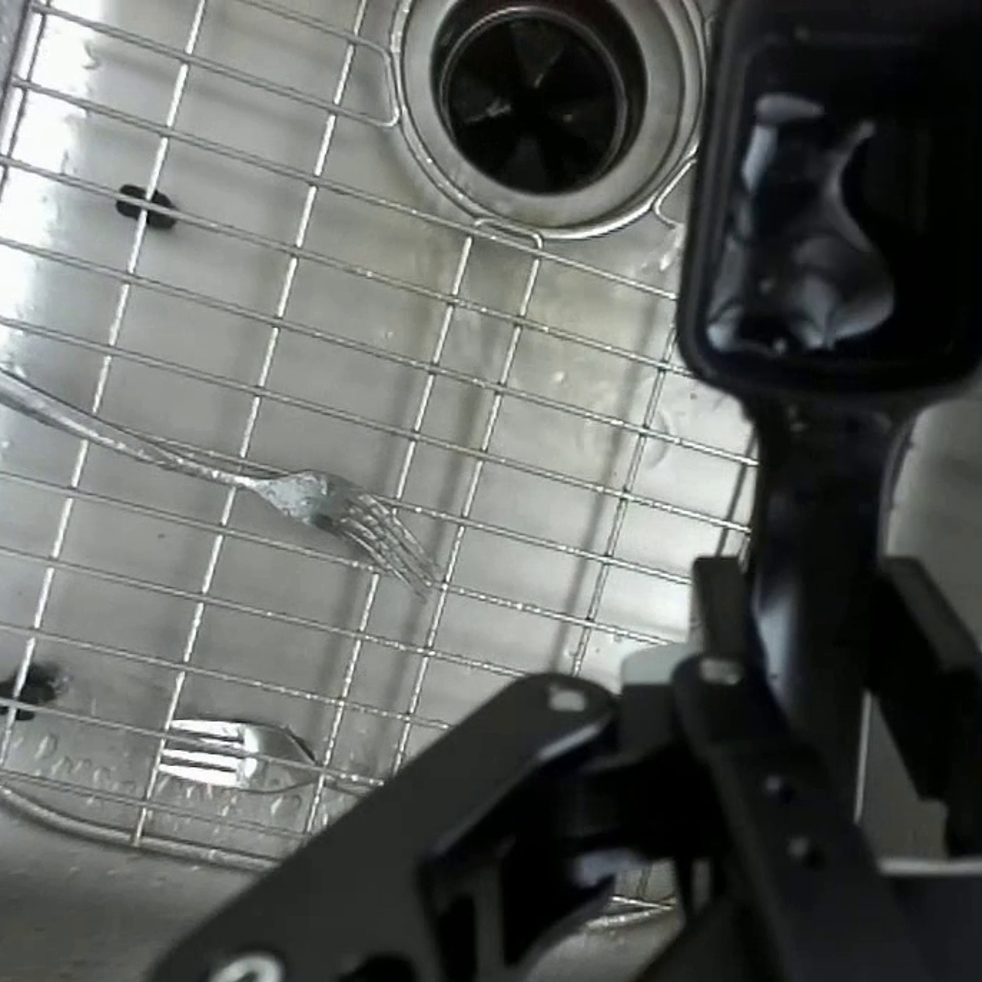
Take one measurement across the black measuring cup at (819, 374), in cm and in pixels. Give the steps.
Physical span ≈ 3.9 cm
Edge pixels: (684, 358), (960, 391)
Span in pixels = √((960 - 684)² + (391 - 358)²) = 278 px
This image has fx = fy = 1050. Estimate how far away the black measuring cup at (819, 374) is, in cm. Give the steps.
Distance = focal length · physical span / span in pixels = 1050 · 3.9 / 278 = 14.7 cm
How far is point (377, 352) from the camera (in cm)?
40.7
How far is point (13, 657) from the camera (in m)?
0.397
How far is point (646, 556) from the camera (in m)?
0.437
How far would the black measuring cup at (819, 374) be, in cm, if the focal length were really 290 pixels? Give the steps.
Distance = focal length · physical span / span in pixels = 290 · 3.9 / 278 = 4.1 cm
